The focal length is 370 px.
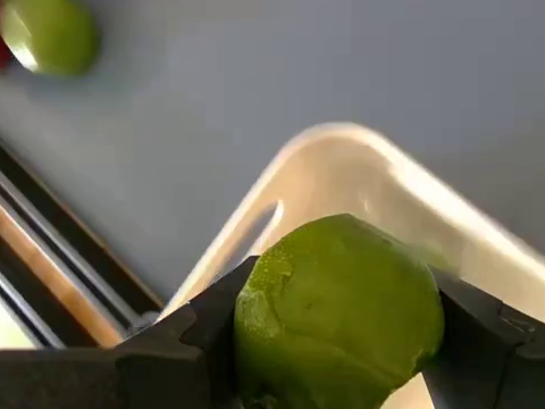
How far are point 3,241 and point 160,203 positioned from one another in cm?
14.1

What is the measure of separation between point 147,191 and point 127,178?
1.9cm

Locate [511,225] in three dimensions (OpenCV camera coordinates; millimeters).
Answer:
(123, 11, 179)

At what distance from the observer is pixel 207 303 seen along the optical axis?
75mm

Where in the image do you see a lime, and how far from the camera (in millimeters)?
(338, 309), 66 millimeters

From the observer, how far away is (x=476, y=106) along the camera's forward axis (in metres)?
0.18

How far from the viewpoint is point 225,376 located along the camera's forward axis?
69 mm

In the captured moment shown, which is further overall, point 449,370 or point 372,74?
point 372,74

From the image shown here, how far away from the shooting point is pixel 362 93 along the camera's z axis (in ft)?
0.68

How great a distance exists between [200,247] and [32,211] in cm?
13.1

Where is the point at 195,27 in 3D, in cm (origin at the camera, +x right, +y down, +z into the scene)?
(-4.9, -11.5, 24.4)

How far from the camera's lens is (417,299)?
0.228ft

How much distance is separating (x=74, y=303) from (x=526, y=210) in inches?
11.59

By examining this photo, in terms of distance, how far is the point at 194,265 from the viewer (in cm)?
24.8

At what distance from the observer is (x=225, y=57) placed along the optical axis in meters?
0.24

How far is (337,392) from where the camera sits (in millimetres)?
62

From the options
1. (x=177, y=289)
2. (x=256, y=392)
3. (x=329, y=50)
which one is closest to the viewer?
(x=256, y=392)

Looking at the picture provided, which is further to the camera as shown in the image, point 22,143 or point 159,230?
point 22,143
